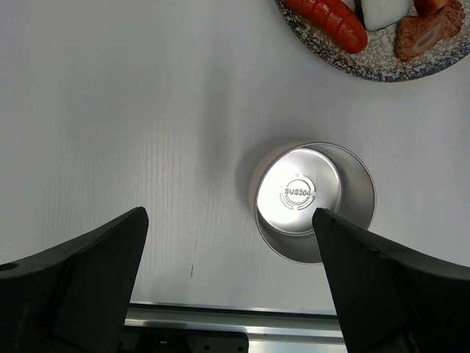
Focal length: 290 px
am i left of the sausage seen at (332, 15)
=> Yes
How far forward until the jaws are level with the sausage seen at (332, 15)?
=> About 20.7 cm
